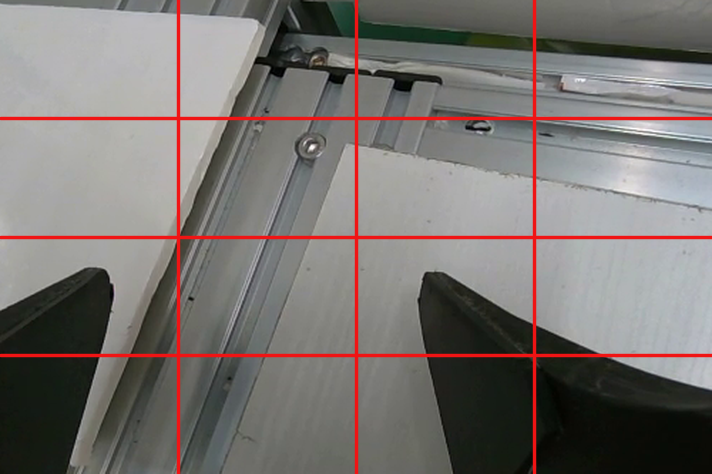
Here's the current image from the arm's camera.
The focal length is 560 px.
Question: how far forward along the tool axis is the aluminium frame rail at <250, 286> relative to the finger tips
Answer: The fingertips would draw even with the aluminium frame rail at <250, 286> after a forward move of 3.8 cm.

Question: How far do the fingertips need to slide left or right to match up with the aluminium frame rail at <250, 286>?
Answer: To be in line with the aluminium frame rail at <250, 286>, the fingertips should slide 0.7 cm left.

